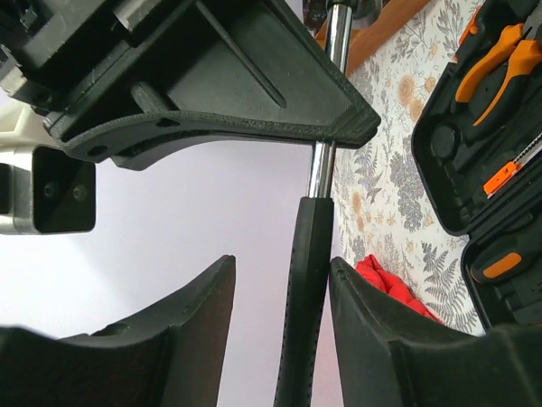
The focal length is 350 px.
<question>What's the distance to the black case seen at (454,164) from the camera position? In centimetres, please. Use a full sentence.</question>
<answer>The black case sits 35.6 centimeters from the camera.</answer>
<question>Find the left/right offset of the black case relative to the tips of the gripper. In centimetres, please. Use a full sentence.</question>
<answer>I need to move sideways to line up with the black case, and the move is 17.2 centimeters right.</answer>
<question>you're the gripper. is the pliers less than 50 centimeters from your fingertips? Write 1 for yes and 0 for no.</question>
<answer>1</answer>
